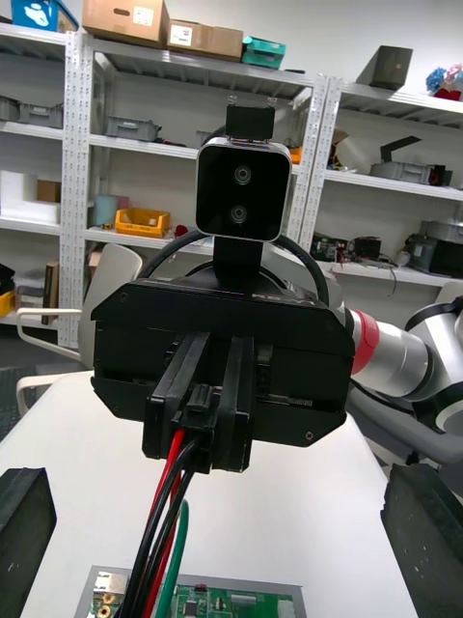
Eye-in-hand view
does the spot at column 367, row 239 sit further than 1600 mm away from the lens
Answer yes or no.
yes
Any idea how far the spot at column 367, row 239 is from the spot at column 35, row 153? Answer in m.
2.598 m
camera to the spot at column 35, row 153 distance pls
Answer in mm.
2732 mm
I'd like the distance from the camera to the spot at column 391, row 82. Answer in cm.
230.8 cm
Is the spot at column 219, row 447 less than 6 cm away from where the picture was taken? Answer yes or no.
no
